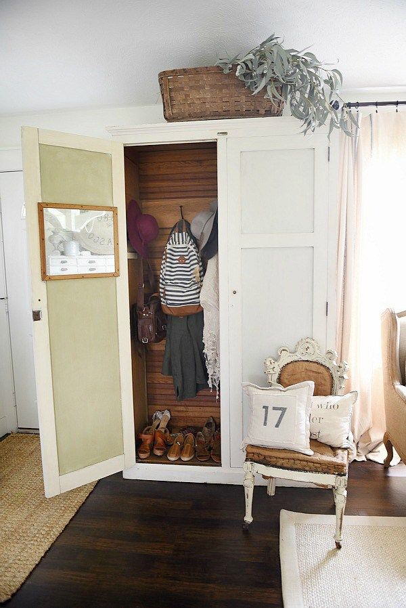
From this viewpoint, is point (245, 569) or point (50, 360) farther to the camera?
point (50, 360)

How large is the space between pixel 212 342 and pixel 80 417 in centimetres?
93

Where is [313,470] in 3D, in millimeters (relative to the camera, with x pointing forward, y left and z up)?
(1973, -536, -804)

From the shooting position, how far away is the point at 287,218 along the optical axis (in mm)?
2369

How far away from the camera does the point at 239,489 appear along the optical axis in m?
2.50

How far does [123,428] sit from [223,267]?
3.92 feet

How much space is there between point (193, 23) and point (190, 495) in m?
2.51

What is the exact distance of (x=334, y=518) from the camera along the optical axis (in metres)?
2.20

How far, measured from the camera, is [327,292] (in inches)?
94.1

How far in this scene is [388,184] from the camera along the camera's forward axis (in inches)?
108

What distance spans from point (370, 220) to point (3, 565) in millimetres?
2902

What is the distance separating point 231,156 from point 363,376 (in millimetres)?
1734

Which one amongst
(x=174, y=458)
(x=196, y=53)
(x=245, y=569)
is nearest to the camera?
(x=245, y=569)

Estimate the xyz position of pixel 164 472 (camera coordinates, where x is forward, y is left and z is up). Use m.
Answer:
(2.62, 0.25, -1.09)

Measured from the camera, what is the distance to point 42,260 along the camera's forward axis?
224 cm

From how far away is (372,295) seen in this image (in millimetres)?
2826

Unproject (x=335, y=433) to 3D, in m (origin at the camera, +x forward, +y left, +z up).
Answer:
(2.11, -0.69, -0.67)

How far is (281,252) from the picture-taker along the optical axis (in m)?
2.40

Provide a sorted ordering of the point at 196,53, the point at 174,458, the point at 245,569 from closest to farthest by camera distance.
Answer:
the point at 245,569 < the point at 196,53 < the point at 174,458

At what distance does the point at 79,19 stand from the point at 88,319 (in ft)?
4.91

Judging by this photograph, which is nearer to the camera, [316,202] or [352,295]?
[316,202]

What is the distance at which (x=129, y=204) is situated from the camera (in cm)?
284
